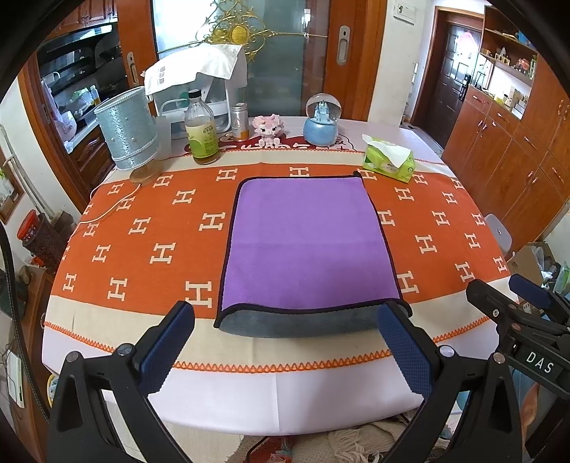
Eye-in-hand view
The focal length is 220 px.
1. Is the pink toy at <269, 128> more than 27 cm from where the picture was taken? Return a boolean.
True
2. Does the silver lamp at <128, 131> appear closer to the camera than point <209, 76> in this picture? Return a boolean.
True
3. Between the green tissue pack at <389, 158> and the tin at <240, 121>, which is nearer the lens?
green tissue pack
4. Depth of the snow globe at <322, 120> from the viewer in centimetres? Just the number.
53.4
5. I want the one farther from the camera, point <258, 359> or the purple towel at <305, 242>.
purple towel at <305, 242>
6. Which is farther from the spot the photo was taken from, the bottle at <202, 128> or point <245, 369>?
bottle at <202, 128>
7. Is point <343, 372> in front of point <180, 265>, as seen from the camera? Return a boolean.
True
